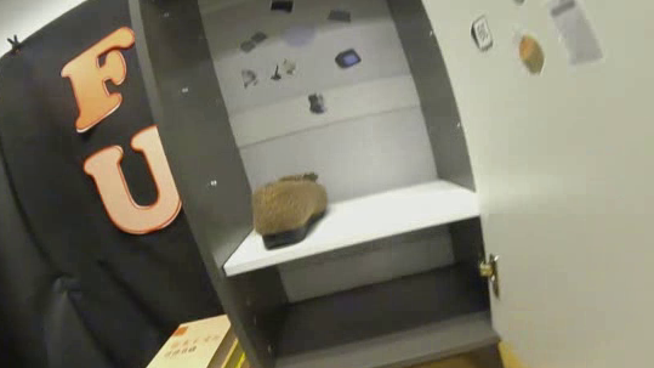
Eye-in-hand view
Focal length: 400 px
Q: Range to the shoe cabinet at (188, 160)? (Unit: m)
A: 0.463m
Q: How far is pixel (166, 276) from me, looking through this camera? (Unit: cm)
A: 93.2cm
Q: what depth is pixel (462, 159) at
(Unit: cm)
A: 56.9cm
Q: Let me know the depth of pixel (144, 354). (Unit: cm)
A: 94.5cm
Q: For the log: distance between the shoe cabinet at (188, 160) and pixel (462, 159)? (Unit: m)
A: 0.376m
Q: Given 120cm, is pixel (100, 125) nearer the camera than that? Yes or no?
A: yes
